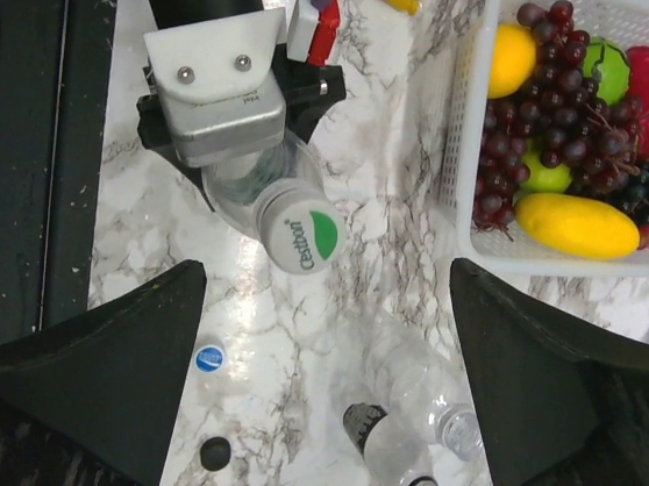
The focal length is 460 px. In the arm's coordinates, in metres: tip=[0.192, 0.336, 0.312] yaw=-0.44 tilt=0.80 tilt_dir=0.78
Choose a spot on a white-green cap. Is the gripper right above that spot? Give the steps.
White-green cap: pixel (300, 224)
Spot straight below the gripper: (305, 253)
Error right in the picture: about -0.002 m
Error up in the picture: about 0.011 m
Picture right, in the arm's axes = (cos(yaw), sin(yaw)) = (cos(-0.44), sin(-0.44)) = (0.905, -0.426)
Picture up, in the arm's axes = (-sin(yaw), cos(yaw)) = (0.426, 0.905)
Move = error right * picture right + error up * picture up = -0.002 * (0.905, -0.426) + 0.011 * (0.426, 0.905) = (0.003, 0.011) m
New position = tip + move = (0.192, 0.336) + (0.003, 0.011) = (0.195, 0.347) m
Length of the move = sqrt(0.003^2 + 0.011^2) = 0.011 m
Lined up (within 0.02 m)? 0.011 < 0.02, so yes
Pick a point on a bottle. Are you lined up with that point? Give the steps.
Bottle: pixel (396, 456)
Spot straight below the gripper: (305, 253)
Error right in the picture: about 0.116 m
Error up in the picture: about -0.224 m
Picture right, in the arm's axes = (cos(yaw), sin(yaw)) = (cos(-0.44), sin(-0.44)) = (0.905, -0.426)
Picture up, in the arm's axes = (-sin(yaw), cos(yaw)) = (0.426, 0.905)
Move = error right * picture right + error up * picture up = 0.116 * (0.905, -0.426) + (-0.224) * (0.426, 0.905) = (0.010, -0.252) m
New position = tip + move = (0.192, 0.336) + (0.010, -0.252) = (0.202, 0.084) m
Length of the move = sqrt(0.010^2 + (-0.252)^2) = 0.252 m
Lined up (within 0.02 m)? 0.252 >= 0.02, so no
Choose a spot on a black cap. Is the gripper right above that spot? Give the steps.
Black cap: pixel (215, 451)
Spot straight below the gripper: (305, 253)
Error right in the picture: about -0.028 m
Error up in the picture: about -0.255 m
Picture right, in the arm's axes = (cos(yaw), sin(yaw)) = (cos(-0.44), sin(-0.44)) = (0.905, -0.426)
Picture up, in the arm's axes = (-sin(yaw), cos(yaw)) = (0.426, 0.905)
Move = error right * picture right + error up * picture up = -0.028 * (0.905, -0.426) + (-0.255) * (0.426, 0.905) = (-0.134, -0.219) m
New position = tip + move = (0.192, 0.336) + (-0.134, -0.219) = (0.058, 0.117) m
Length of the move = sqrt((-0.134)^2 + (-0.219)^2) = 0.257 m
Lined up (within 0.02 m)? 0.257 >= 0.02, so no
